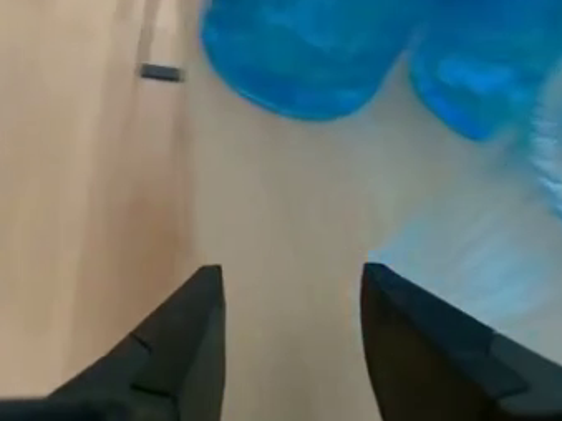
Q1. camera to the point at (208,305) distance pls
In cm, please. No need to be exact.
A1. ~8 cm

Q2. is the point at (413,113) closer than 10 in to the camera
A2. yep

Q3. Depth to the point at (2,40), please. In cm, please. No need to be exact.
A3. ~33 cm

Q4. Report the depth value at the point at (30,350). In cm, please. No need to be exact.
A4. ~24 cm

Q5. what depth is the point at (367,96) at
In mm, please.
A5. ~181 mm

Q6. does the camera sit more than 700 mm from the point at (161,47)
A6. nope

